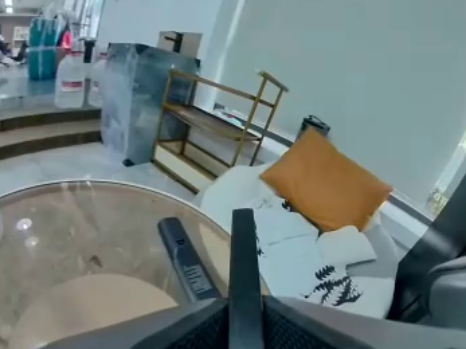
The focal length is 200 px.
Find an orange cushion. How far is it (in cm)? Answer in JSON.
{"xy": [320, 180], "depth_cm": 90.2}
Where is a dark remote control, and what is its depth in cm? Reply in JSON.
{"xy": [198, 283], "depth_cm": 27.7}
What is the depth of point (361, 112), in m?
1.061
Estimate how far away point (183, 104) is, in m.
1.366
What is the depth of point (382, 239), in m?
0.788
